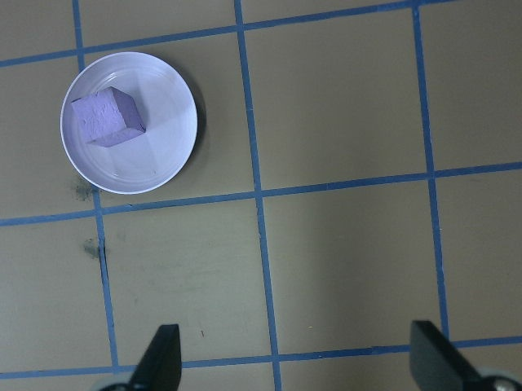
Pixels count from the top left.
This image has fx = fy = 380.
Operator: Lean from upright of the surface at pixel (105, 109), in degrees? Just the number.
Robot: 89
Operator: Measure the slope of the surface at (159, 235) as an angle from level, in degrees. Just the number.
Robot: 0
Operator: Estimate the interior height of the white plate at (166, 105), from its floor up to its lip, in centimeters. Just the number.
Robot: 2.2
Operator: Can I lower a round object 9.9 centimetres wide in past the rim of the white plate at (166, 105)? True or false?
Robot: True
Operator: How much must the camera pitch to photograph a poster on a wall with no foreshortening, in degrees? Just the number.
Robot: 85
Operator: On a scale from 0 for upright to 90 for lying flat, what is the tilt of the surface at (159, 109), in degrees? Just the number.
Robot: 89
